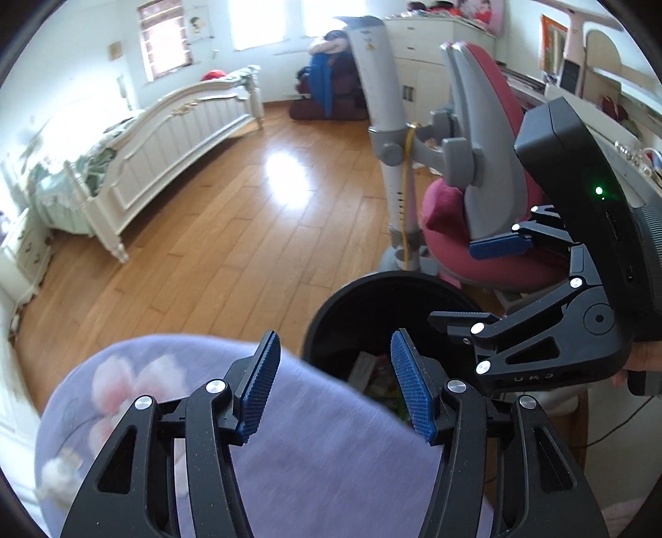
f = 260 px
For my depth test, please say which of pixel (404,96) and pixel (119,258) is the farther object.
pixel (404,96)
What's the depth of pixel (145,124) in this frame?
994 mm
Compute the depth of pixel (268,445) in camera coordinates.
153 mm
For this image, determine the depth of pixel (418,453).
144 mm
Taking pixel (399,75) as the closer one, how much farther is pixel (277,104)?
1215 mm
Can you estimate how far pixel (268,445) is from pixel (418,453)?
108 mm
